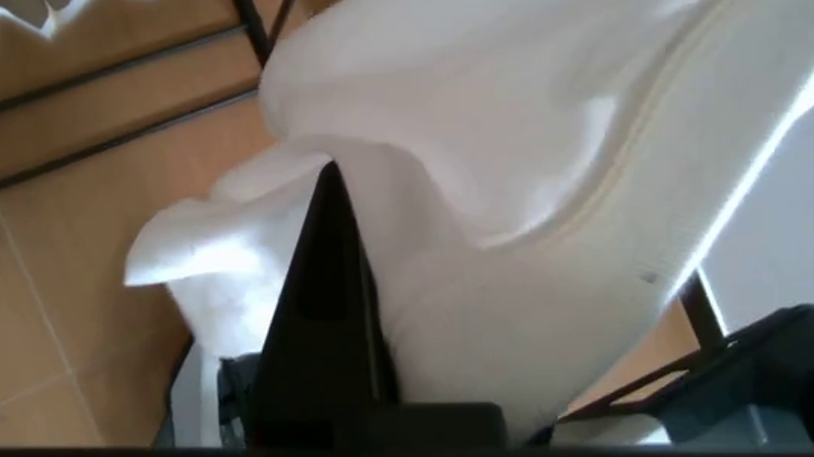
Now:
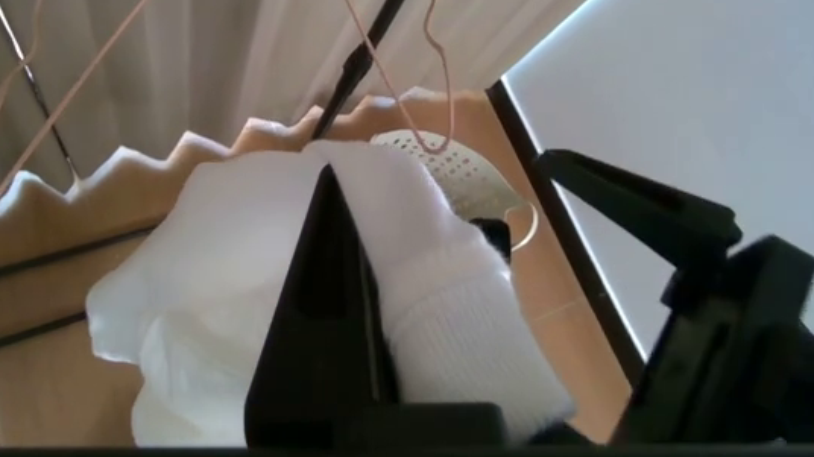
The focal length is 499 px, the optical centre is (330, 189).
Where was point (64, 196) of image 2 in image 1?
[40, 31]
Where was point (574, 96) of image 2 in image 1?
out of view
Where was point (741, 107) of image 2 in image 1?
out of view
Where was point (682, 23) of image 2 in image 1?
out of view
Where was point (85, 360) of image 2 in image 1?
[94, 199]
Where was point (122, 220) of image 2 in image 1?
[109, 51]
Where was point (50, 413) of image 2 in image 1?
[68, 250]
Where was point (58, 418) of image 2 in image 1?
[76, 254]
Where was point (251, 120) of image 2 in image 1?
out of view
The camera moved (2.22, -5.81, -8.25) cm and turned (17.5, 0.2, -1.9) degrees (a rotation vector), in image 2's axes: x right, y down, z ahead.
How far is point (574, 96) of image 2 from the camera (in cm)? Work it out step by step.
In image 1: out of view, so can't triangulate
Depth by eye ≈ 154.8 cm
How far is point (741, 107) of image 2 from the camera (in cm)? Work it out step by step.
In image 1: out of view, so can't triangulate
Depth by eye ≈ 114.1 cm
